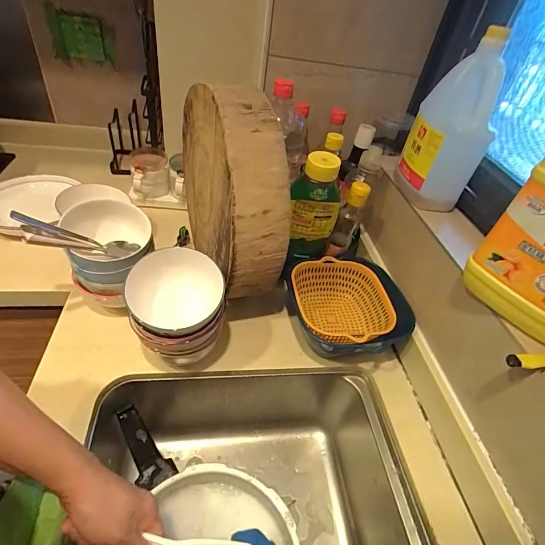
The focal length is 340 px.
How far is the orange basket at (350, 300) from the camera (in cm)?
60.3
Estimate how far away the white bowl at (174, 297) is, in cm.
46.4
